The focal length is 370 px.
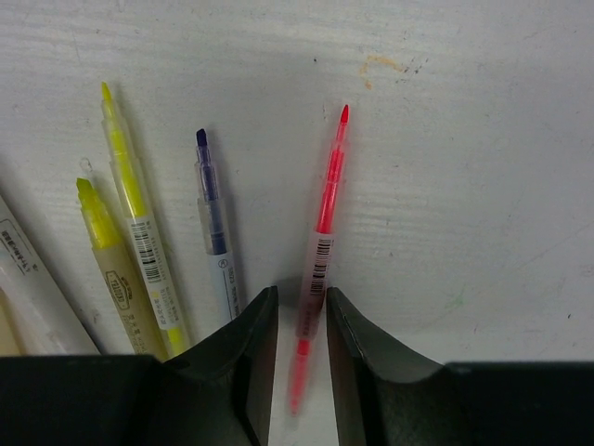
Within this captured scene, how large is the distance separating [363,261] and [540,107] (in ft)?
0.28

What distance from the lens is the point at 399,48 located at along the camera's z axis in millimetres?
123

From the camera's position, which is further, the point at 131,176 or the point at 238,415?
the point at 131,176

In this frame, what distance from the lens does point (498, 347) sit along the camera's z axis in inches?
6.61

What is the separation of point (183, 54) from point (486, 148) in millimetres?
113

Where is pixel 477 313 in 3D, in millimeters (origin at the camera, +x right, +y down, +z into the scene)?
(77, 38, 161)

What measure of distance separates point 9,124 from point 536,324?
0.23 m

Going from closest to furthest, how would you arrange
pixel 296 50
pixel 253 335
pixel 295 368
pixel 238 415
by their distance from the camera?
pixel 238 415
pixel 253 335
pixel 296 50
pixel 295 368

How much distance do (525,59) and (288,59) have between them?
83mm

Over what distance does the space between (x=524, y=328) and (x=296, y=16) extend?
6.35 inches

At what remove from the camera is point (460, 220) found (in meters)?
0.14

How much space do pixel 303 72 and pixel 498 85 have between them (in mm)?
69

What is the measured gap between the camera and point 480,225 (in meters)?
0.15

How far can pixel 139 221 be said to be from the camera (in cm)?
13.3

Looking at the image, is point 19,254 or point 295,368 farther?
point 295,368

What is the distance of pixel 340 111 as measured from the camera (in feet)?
0.42

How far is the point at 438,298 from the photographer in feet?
0.52

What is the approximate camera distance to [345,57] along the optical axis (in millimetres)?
123

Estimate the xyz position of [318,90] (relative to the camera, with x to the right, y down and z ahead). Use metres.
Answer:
(0.005, -0.048, 0.126)

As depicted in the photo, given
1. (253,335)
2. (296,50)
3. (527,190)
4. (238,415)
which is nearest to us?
(238,415)

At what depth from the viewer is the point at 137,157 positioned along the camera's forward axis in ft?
0.43

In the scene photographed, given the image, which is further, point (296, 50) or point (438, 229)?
point (438, 229)

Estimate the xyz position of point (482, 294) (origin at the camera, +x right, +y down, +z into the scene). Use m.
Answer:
(0.077, 0.028, 0.158)
